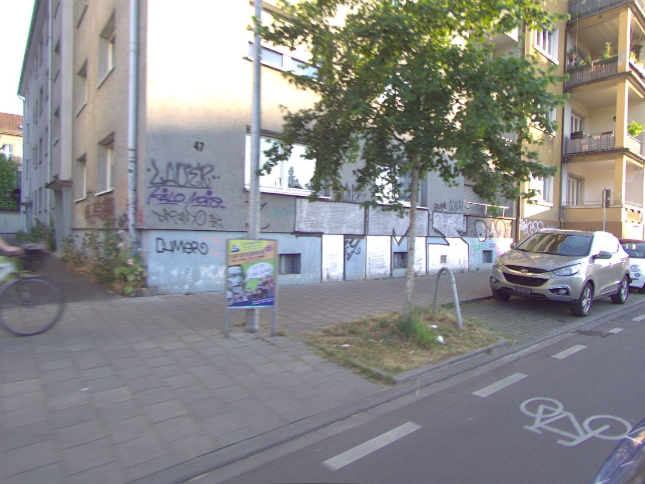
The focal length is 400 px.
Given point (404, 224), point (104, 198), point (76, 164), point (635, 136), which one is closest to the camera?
point (104, 198)

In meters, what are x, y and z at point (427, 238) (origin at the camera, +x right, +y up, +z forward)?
(3.39, 0.10, 13.04)

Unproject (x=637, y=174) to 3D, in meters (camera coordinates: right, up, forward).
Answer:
(16.65, 3.45, 21.39)

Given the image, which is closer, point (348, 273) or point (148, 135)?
point (148, 135)

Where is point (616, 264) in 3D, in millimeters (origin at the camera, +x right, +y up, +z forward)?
(6283, -462, 8650)

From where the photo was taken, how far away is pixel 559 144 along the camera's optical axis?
65.1 ft

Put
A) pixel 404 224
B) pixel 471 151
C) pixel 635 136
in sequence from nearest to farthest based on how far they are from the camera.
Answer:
pixel 471 151 → pixel 404 224 → pixel 635 136

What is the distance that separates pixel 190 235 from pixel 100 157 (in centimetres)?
472

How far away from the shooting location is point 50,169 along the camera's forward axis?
727 inches

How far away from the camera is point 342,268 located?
34.9ft

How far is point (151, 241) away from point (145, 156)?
59.4 inches

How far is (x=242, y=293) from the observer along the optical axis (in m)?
5.22

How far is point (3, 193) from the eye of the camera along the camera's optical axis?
5613cm

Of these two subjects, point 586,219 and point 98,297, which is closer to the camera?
point 98,297

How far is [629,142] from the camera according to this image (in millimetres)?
18701

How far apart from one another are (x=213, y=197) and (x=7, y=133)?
76.6 meters

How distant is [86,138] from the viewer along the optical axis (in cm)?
1176

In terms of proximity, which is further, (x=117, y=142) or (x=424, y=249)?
(x=424, y=249)

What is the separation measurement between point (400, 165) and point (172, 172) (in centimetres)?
453

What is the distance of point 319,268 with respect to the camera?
10094 mm

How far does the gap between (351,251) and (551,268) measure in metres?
4.74

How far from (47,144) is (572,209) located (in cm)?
2560

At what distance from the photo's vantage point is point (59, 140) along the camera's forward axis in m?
16.2
